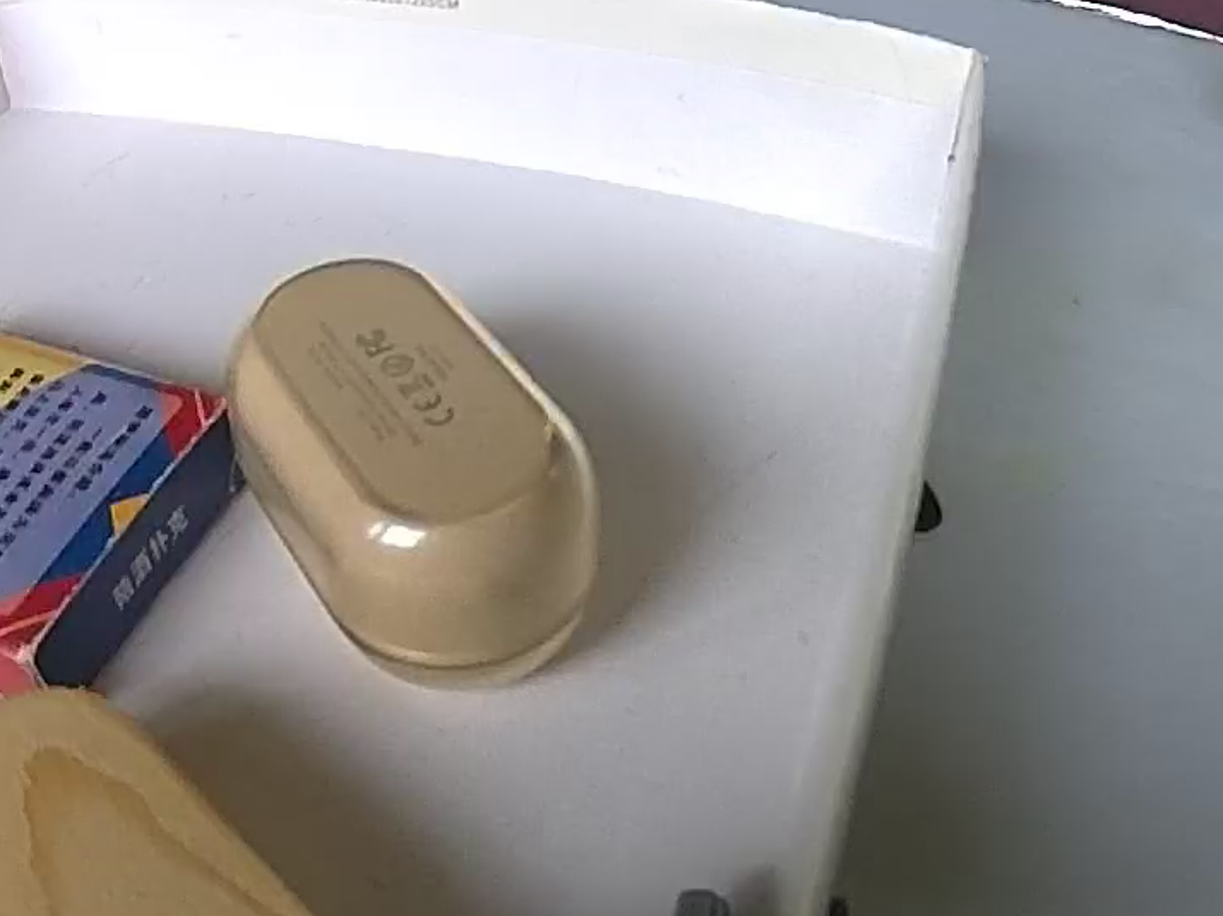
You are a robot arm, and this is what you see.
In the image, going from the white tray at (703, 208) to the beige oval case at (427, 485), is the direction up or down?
Down
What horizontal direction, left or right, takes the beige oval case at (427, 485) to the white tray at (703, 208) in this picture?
Right
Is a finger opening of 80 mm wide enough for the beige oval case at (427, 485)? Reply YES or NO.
YES
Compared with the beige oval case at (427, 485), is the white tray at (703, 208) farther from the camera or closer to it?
Farther
